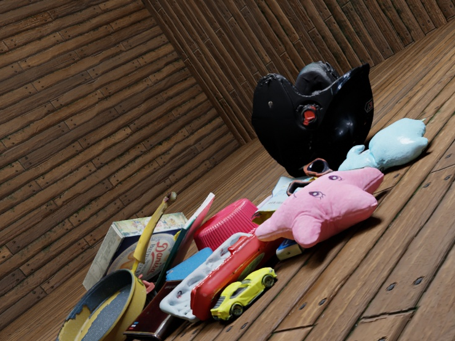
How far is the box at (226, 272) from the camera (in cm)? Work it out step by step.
Opposite edges: (160, 307), (281, 239)
Physical span ≈ 20.9 cm
Apparent span = √((281 - 160)² + (307 - 239)²) = 139 px
Focal length ≈ 560 px
Distance from the camera = focal length × physical span / apparent span = 560 × 20.9 / 139 = 84.2 cm
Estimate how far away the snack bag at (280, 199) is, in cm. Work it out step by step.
Opposite edges: (252, 222), (304, 176)
Physical span ≈ 13.3 cm
Apparent span = √((304 - 252)² + (222 - 176)²) = 69 px
Distance from the camera = focal length × physical span / apparent span = 560 × 13.3 / 69 = 107.9 cm
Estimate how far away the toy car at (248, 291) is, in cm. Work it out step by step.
Opposite edges: (213, 318), (270, 267)
Physical span ≈ 10.2 cm
Apparent span = √((270 - 213)² + (318 - 267)²) = 76 px
Distance from the camera = focal length × physical span / apparent span = 560 × 10.2 / 76 = 75.2 cm
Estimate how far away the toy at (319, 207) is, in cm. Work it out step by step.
Opposite edges: (257, 238), (383, 173)
Physical span ≈ 19.6 cm
Apparent span = √((383 - 257)² + (238 - 173)²) = 142 px
Distance from the camera = focal length × physical span / apparent span = 560 × 19.6 / 142 = 77.3 cm
